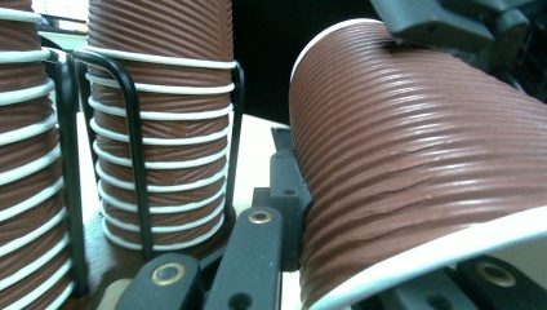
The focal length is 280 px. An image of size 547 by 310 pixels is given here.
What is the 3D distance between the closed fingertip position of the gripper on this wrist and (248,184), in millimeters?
202

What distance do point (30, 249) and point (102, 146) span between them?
6.3 centimetres

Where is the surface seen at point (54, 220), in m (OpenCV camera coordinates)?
(-0.098, 0.029, 0.124)

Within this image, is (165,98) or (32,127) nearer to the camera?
(32,127)

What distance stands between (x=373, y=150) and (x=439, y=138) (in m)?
0.015

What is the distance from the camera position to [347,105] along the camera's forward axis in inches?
3.39

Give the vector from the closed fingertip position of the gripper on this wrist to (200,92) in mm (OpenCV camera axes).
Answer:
(-50, -41, 41)

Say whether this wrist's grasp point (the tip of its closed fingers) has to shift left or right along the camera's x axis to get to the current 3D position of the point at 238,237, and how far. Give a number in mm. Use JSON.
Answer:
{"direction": "left", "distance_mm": 19}

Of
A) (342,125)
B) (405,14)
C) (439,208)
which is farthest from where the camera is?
(405,14)

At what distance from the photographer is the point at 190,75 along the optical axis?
0.150m

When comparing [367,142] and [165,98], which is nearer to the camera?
[367,142]

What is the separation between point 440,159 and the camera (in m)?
0.062

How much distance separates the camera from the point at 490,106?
7.0 centimetres

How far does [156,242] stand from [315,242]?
0.135 m

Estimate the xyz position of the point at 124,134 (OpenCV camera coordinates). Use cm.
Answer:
(-8.0, -1.1, 15.1)

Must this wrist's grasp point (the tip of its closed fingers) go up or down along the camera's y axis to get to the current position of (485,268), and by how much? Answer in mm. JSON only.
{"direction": "down", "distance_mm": 17}

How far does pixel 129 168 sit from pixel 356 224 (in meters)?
0.137

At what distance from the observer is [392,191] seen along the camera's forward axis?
0.206 feet

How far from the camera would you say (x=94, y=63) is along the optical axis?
0.134m

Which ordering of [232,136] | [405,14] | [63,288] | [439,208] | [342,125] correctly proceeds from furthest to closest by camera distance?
[232,136]
[63,288]
[405,14]
[342,125]
[439,208]

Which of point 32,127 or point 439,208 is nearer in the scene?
point 439,208

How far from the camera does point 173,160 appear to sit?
0.158 m

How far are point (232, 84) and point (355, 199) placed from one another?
0.140m

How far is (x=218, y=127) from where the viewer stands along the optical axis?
17.5cm

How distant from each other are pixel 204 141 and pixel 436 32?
12.4cm

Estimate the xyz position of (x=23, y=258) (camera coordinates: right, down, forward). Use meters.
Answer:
(-0.102, 0.043, 0.114)

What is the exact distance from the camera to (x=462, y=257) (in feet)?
0.165
